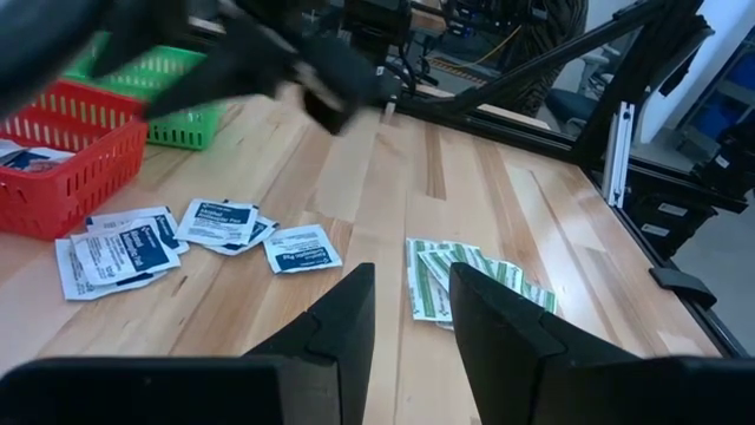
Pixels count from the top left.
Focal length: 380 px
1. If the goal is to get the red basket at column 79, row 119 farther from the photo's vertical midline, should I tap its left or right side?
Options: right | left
right
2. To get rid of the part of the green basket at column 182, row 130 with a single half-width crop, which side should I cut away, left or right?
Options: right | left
left
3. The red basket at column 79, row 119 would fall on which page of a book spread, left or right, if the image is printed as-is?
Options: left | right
left
